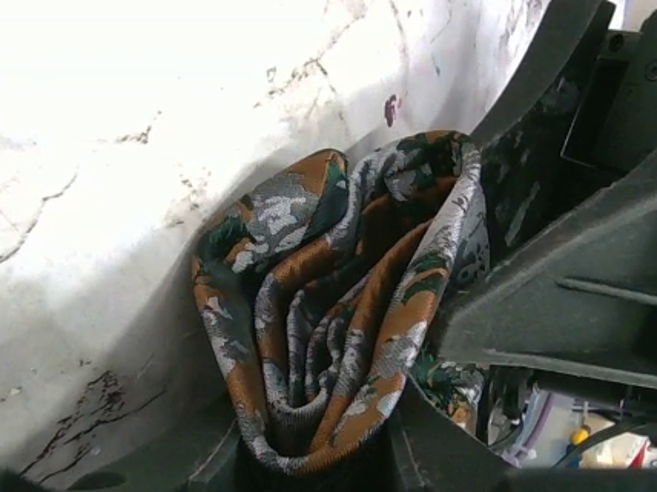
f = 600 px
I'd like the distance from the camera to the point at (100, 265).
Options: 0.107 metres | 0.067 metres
0.107 metres
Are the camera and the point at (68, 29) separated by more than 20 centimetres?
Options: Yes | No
No
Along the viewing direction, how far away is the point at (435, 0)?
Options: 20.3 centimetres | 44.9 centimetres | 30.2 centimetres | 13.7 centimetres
20.3 centimetres
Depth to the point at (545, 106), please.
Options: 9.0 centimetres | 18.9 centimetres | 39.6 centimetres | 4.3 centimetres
18.9 centimetres
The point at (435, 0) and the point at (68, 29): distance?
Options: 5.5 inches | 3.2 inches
5.5 inches
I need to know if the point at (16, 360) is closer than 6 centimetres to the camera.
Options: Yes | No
No
